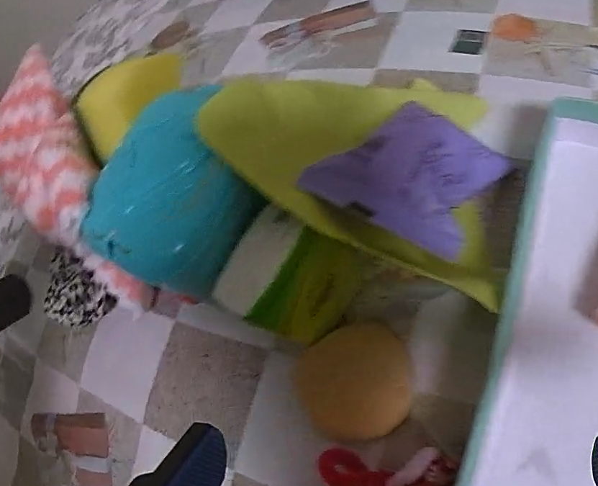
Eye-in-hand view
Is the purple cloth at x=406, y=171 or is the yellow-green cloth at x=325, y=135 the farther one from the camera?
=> The yellow-green cloth
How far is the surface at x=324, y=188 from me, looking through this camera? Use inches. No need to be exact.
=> 6 in
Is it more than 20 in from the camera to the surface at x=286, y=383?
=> No
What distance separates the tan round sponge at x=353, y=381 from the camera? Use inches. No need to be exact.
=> 7 in
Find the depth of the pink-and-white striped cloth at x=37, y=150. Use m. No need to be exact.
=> 0.18 m
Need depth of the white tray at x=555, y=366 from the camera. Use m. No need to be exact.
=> 0.15 m
